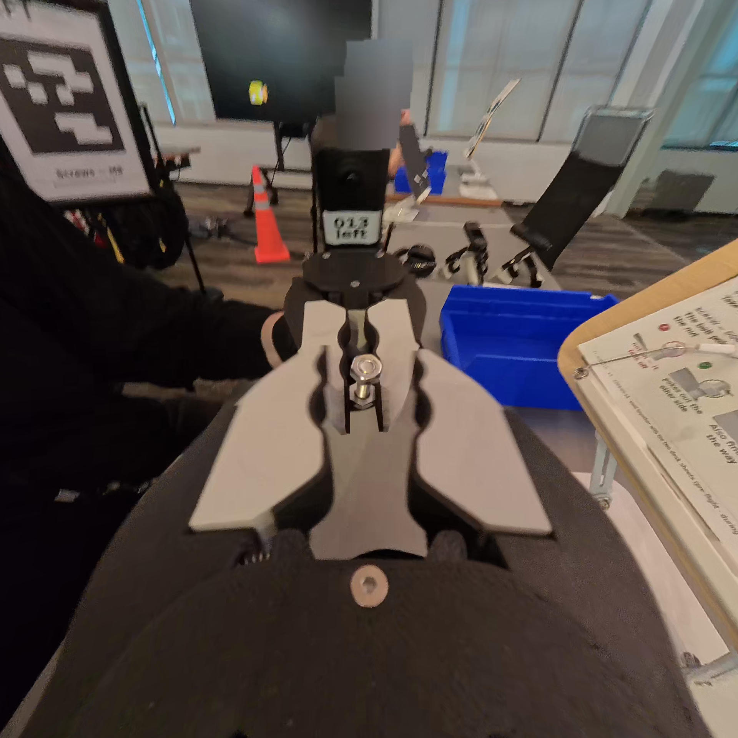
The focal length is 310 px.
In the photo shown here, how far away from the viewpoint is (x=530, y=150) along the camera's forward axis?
420.9 cm

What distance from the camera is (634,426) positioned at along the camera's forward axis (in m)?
0.23

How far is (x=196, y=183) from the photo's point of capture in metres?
4.98

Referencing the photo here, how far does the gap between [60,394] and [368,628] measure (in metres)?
0.37

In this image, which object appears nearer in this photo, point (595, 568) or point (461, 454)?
point (595, 568)

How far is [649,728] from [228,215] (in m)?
4.63

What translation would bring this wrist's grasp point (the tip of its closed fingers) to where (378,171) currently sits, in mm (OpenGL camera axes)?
(5, 108, -36)

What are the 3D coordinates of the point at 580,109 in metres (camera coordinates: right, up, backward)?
(2.722, 3.335, -3.982)

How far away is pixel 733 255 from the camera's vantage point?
9.88 inches

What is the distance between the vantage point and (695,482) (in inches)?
7.35

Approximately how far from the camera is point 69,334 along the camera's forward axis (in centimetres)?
31.0

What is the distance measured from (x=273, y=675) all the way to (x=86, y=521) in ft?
1.19

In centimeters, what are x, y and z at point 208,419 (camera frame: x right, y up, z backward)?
(-27.1, -8.5, -52.2)

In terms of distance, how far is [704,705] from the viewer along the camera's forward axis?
235 millimetres

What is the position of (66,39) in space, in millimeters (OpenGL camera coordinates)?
(-506, 552, -518)

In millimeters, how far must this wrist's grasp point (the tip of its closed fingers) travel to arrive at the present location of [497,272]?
975

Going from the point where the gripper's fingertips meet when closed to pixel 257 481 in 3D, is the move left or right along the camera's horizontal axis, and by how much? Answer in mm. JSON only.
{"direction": "left", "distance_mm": 27}

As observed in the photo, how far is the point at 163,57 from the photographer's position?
406.2cm

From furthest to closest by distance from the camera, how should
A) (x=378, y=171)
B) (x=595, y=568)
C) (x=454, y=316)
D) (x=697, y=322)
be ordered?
(x=454, y=316) > (x=697, y=322) > (x=378, y=171) > (x=595, y=568)

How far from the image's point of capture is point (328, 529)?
33.1 cm

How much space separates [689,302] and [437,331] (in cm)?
40.5

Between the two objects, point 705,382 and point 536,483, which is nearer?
point 536,483

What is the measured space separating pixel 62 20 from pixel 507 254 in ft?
4.18

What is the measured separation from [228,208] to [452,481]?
4.88 m

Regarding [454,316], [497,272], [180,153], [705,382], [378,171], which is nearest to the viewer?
[378,171]

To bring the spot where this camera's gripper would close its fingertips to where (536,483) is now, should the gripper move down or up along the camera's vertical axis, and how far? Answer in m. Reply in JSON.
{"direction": "down", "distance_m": 0.034}

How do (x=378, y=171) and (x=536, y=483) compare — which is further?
(x=378, y=171)
